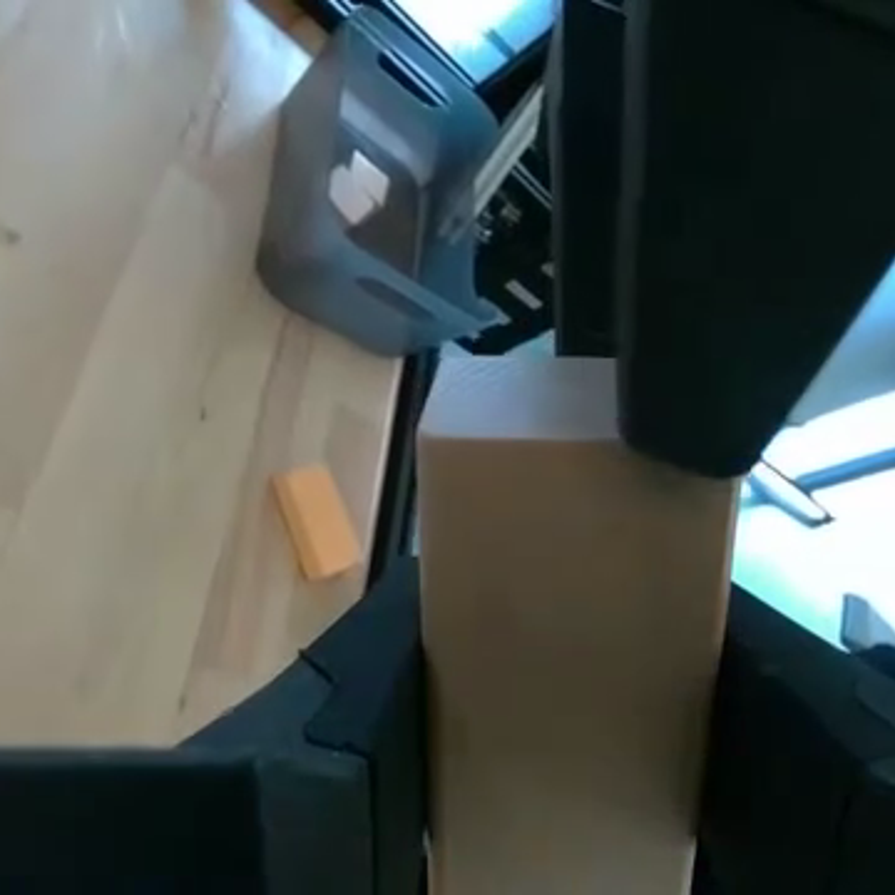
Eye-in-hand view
If the orange block at (304, 488) is the reference, is the pale tan rectangular wooden block at (575, 533) closer to the camera or farther away? Answer: closer
Which direction, right or left, would a robot push the orange block at (304, 488) to get it to the pale tan rectangular wooden block at (575, 533)? Answer: right
Is the orange block at (304, 488) wider than 3in across? (yes/no) Answer: no
